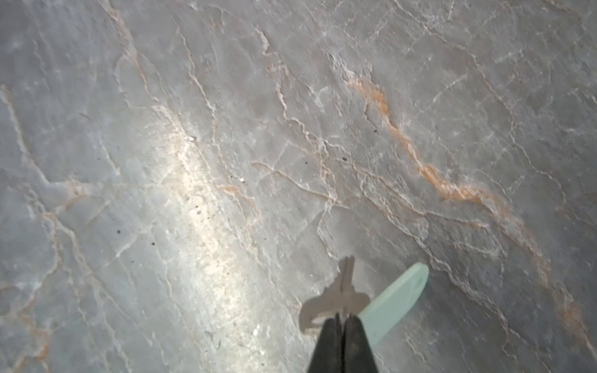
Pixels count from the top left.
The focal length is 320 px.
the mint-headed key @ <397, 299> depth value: 15.9 cm.
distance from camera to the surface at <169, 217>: 18.0 cm.
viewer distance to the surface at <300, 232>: 16.9 cm.
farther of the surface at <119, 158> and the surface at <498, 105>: The surface at <119, 158>.
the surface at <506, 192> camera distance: 15.3 cm.
